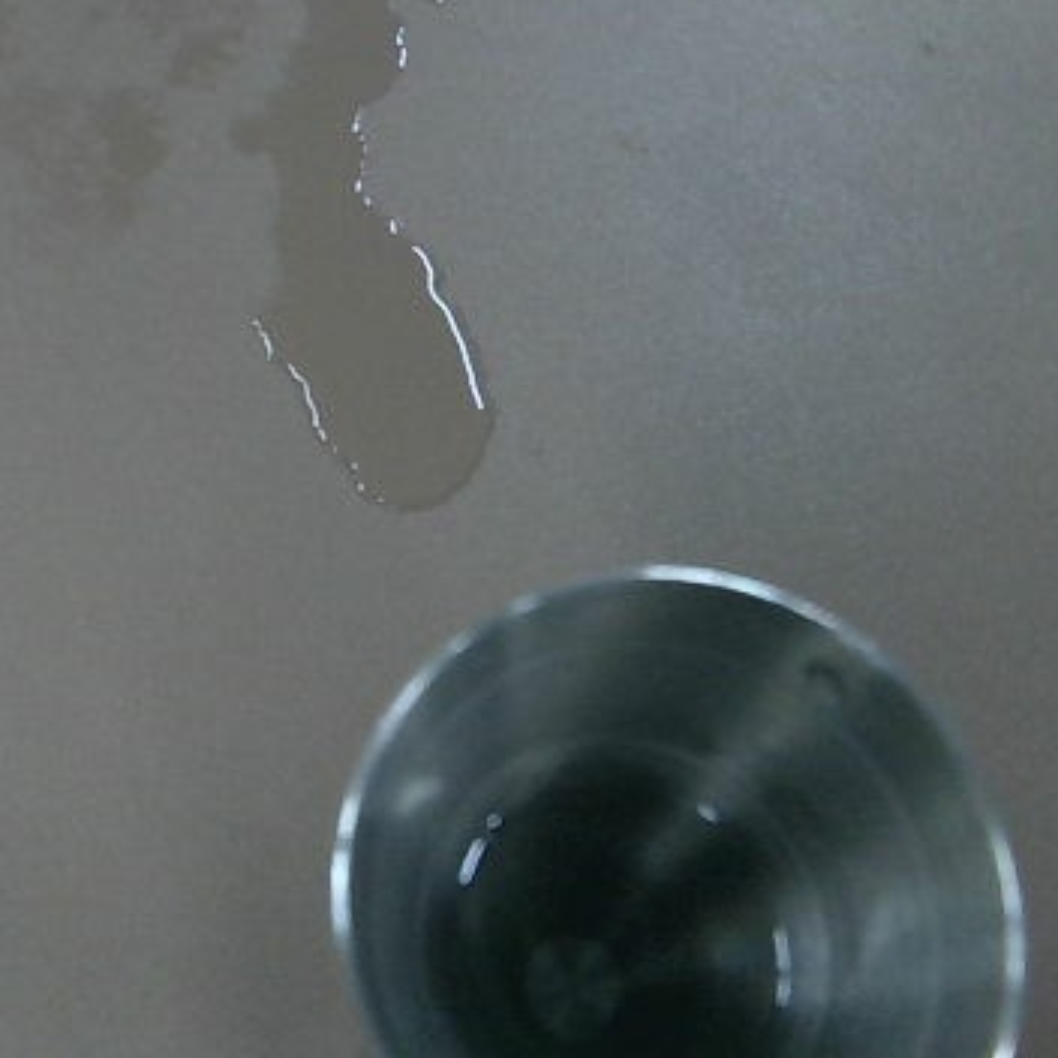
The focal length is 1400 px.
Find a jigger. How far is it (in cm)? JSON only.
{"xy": [683, 912], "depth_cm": 12.7}
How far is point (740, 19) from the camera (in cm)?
29.0
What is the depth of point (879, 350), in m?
0.26
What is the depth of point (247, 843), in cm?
21.0
